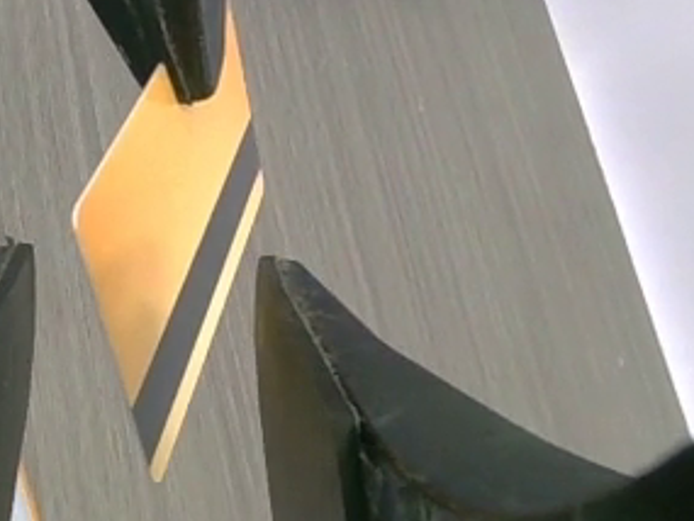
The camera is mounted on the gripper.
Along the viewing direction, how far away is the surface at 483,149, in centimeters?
62.3 cm
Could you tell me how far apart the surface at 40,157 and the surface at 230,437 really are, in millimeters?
120 mm
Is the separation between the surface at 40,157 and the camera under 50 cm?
yes
